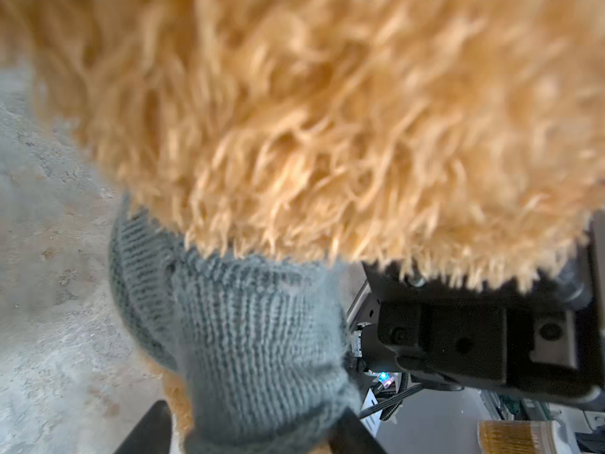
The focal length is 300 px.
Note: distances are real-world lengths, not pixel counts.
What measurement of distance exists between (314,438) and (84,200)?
0.842 feet

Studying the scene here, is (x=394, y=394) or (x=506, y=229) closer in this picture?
(x=506, y=229)

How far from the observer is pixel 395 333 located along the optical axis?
5.74 inches

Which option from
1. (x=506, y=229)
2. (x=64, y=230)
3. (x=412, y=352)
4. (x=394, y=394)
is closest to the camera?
(x=506, y=229)

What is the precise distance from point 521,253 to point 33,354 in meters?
0.266

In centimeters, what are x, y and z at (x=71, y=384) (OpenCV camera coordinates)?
(-16.8, 10.8, 18.5)

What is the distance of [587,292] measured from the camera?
0.113 meters

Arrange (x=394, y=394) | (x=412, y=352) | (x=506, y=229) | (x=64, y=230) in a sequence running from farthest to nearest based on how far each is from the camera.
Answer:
(x=394, y=394) → (x=64, y=230) → (x=412, y=352) → (x=506, y=229)

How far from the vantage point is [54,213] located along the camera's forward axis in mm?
210

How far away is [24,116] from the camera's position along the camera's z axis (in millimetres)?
215

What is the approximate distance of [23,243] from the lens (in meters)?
0.189

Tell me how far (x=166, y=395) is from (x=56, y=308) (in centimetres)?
14.6

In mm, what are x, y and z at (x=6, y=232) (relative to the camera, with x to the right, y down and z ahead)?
(-217, 3, 183)

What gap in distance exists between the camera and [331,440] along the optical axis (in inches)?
3.34

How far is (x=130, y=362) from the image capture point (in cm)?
22.0

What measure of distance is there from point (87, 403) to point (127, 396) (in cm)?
3.0

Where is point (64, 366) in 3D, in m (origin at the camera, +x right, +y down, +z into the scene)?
(-0.174, 0.096, 0.186)

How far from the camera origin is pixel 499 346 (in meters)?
0.127

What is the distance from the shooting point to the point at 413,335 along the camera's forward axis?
0.138 m

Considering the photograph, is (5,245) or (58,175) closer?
(5,245)

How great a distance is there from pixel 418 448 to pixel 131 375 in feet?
1.574

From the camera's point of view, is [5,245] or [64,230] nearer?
[5,245]

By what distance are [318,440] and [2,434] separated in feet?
0.711
